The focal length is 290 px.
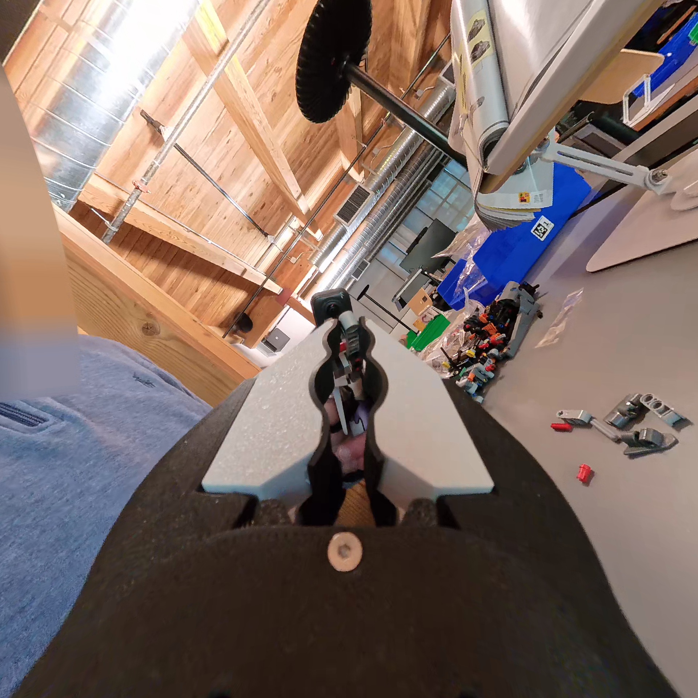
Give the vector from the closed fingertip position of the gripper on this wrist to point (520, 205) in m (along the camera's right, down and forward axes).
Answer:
(0.270, -0.211, 0.308)

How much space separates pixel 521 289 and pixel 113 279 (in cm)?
96.4

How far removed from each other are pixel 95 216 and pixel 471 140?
2.882 metres

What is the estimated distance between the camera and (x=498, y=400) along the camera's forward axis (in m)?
0.334

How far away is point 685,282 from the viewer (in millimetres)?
221

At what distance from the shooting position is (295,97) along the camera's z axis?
10.675ft

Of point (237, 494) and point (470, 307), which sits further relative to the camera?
point (470, 307)

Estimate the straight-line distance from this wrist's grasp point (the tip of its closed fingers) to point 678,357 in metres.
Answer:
0.210

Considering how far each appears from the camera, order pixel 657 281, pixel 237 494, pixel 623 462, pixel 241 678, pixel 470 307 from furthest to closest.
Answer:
pixel 470 307 > pixel 657 281 > pixel 623 462 > pixel 237 494 > pixel 241 678

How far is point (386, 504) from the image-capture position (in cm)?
29.4

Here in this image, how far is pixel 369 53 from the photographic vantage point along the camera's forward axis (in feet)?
12.000

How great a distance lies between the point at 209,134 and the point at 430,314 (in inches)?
101.93

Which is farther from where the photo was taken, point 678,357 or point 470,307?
point 470,307

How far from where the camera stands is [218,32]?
1789 mm

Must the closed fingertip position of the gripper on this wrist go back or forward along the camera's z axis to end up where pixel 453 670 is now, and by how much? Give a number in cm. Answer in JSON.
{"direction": "back", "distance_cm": 11.4}

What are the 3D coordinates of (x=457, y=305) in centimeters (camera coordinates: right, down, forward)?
(26.5, -10.7, 71.9)

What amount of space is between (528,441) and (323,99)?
1.382 metres

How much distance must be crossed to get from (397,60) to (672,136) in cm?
523.7

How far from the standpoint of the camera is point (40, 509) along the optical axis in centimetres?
17.5

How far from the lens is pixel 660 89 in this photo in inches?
60.03

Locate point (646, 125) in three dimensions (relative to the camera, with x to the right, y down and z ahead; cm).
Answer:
(147.4, -110.6, 145.2)

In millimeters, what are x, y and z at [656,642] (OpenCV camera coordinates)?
(119, 114, 113)

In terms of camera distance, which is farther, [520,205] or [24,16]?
[24,16]

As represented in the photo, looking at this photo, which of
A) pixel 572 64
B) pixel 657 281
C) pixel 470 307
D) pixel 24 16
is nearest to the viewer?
pixel 572 64

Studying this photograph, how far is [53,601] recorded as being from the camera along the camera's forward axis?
5.91 inches

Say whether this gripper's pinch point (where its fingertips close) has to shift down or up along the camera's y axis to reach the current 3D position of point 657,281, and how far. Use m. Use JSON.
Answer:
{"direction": "up", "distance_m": 0.041}

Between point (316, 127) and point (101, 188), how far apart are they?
296.3 centimetres
